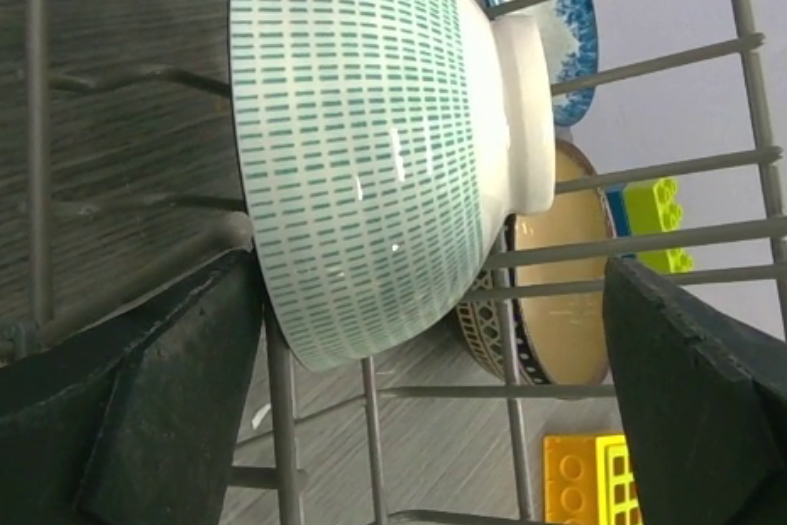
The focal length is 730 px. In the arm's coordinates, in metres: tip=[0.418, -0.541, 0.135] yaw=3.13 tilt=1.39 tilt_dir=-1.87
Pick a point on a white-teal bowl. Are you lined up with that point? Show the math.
White-teal bowl: pixel (391, 88)
Going straight down, the gripper lands at: (431, 275)
Error right in the image ≈ -0.026 m
Error up in the image ≈ 0.028 m
Image right, in the arm's axes = (cos(yaw), sin(yaw)) = (cos(3.13), sin(3.13)) = (-1.000, 0.012)
Image up, in the arm's axes = (-sin(yaw), cos(yaw)) = (-0.012, -1.000)
Move = error right × image right + error up × image up = -0.026 × (-1.000, 0.012) + 0.028 × (-0.012, -1.000) = (0.026, -0.028) m
New position = tip + move = (0.418, -0.541) + (0.026, -0.028) = (0.444, -0.569) m
Distance to move = √(0.026² + (-0.028)²) = 0.038 m
Lined up (within 0.02 m)? 0.038 ≥ 0.02, so no
